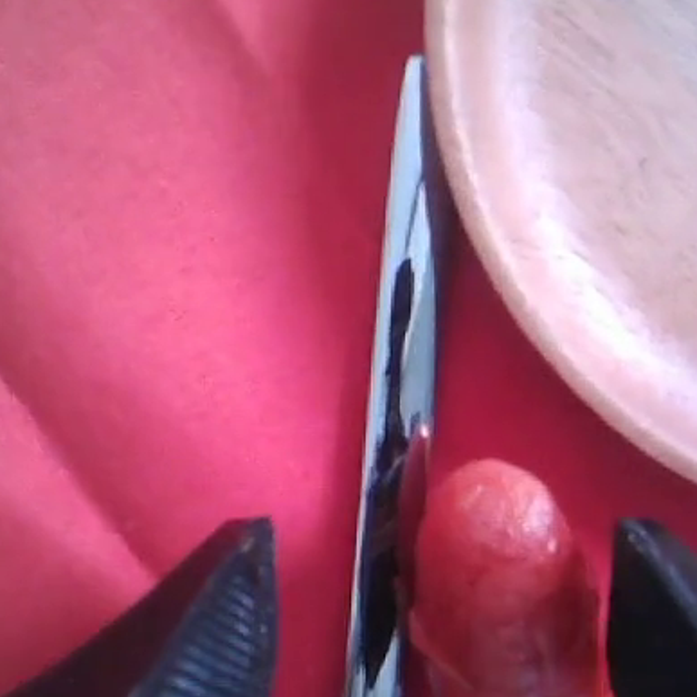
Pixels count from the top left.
### Does the red sausage near (503,620) lie within pixel columns 0 to width / 2?
no

### From the camera's own point of view, is the cloth near (130,148) toward its right or left?
left

